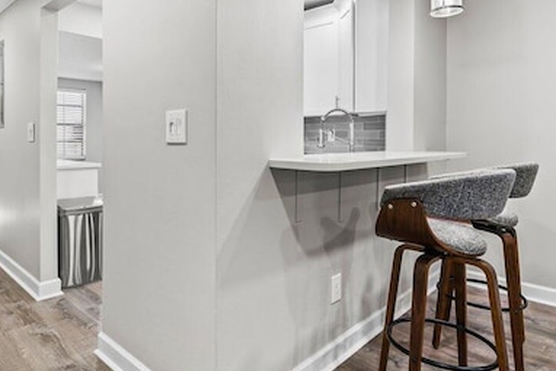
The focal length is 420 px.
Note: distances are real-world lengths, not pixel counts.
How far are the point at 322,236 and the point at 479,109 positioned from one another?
6.42 feet

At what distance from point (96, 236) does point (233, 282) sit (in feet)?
6.59

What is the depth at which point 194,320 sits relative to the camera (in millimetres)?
1631

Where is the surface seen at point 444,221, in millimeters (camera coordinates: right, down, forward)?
(746, 156, 2108)

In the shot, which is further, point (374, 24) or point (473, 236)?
point (374, 24)

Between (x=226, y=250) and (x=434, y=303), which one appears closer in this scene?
(x=226, y=250)

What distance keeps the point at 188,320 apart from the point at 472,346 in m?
1.62

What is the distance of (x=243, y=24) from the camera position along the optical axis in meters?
1.51

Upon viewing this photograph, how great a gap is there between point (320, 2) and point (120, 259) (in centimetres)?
276

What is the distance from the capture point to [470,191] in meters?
1.66

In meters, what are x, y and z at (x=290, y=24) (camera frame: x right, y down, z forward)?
(0.05, -0.68, 1.73)

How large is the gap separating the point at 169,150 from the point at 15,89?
2.19 meters

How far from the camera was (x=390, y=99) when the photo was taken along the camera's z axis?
2.98 meters

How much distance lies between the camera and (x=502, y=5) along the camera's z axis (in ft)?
10.2

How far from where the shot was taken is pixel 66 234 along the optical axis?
2950 mm

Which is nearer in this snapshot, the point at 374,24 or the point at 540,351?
the point at 540,351

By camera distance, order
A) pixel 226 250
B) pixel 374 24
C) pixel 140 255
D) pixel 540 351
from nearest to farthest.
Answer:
pixel 226 250, pixel 140 255, pixel 540 351, pixel 374 24

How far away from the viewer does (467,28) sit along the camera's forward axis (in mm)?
3256

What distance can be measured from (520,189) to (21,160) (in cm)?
325

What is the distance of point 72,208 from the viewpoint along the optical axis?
3.01 metres

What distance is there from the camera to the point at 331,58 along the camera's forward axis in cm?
325

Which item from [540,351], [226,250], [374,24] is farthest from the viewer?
[374,24]

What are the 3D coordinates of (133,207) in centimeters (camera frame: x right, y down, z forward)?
(-67, 10, 189)
